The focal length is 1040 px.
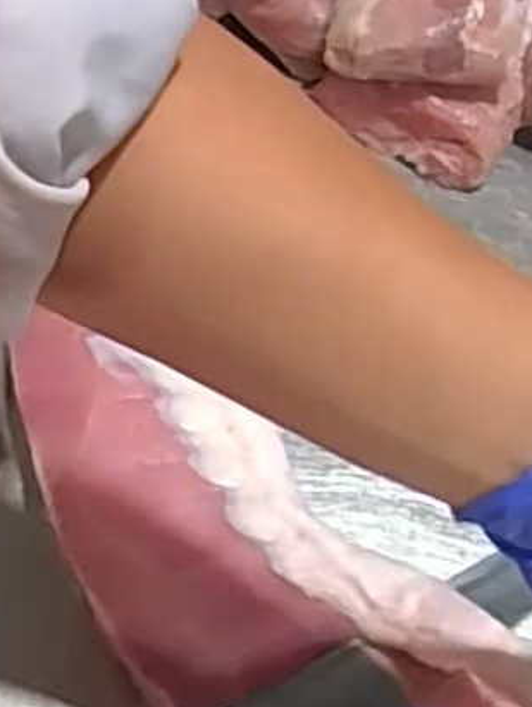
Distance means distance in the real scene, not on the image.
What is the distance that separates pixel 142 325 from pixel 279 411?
0.152 feet

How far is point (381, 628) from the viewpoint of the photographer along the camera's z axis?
0.45 m

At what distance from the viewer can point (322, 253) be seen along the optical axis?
0.26 metres

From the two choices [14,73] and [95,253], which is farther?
[95,253]

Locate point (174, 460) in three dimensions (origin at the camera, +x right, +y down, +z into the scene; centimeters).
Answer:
(-4.4, 5.0, 51.7)

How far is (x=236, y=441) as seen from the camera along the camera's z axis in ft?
1.72

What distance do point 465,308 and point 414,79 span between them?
1.562ft

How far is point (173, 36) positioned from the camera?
22.9cm

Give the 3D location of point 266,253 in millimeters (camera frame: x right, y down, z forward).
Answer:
(0, -25, 258)

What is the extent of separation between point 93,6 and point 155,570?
0.32 m

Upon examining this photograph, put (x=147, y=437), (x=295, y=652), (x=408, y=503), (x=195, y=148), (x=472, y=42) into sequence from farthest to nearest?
(x=472, y=42)
(x=408, y=503)
(x=147, y=437)
(x=295, y=652)
(x=195, y=148)

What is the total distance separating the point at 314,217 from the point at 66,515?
0.971 ft

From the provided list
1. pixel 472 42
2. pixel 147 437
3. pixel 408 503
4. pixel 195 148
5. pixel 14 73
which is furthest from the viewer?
pixel 472 42

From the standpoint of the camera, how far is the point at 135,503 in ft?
1.64

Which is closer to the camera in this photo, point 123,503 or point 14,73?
point 14,73

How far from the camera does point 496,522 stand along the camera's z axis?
28.7 centimetres

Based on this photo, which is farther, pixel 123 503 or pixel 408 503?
pixel 408 503

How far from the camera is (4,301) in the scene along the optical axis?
0.825ft

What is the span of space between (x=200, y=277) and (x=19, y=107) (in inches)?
2.63

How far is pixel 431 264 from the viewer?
268mm

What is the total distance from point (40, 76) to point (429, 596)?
1.016 ft

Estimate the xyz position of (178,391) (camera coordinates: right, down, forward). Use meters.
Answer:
(-0.044, 0.018, 0.533)

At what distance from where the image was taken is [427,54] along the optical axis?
68.2cm
